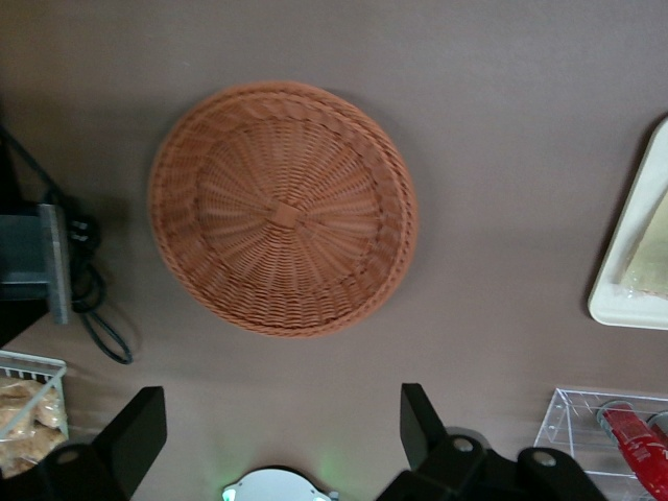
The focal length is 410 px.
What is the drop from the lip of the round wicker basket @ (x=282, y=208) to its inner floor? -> approx. 4.6 cm
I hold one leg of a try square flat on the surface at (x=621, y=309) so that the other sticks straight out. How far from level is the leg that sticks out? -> approx. 89°
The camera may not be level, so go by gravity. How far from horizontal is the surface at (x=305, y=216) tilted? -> approx. 2°
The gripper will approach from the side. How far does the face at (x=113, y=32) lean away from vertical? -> approx. 90°
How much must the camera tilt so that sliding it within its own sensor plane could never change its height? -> approx. 24°
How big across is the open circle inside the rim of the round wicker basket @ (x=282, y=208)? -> approx. 27.4 cm
